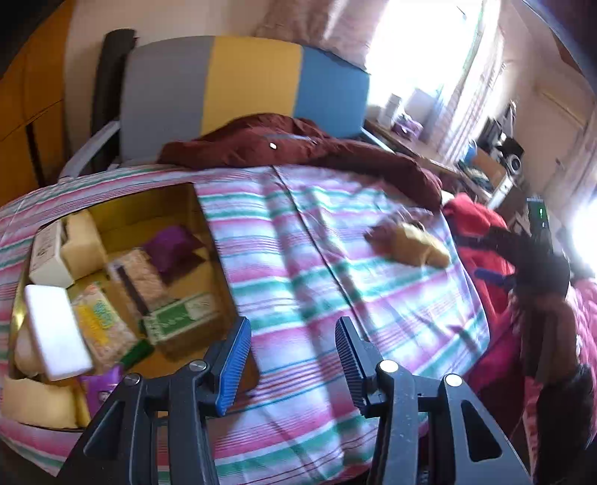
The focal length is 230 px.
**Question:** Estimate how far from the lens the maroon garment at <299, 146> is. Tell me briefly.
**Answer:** The depth is 0.46 m.

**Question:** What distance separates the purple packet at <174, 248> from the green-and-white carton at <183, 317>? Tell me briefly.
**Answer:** About 0.10 m.

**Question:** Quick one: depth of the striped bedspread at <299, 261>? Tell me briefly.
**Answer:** The striped bedspread at <299, 261> sits about 0.31 m away.

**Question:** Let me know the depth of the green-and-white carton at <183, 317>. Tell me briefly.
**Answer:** I'd estimate 0.18 m.

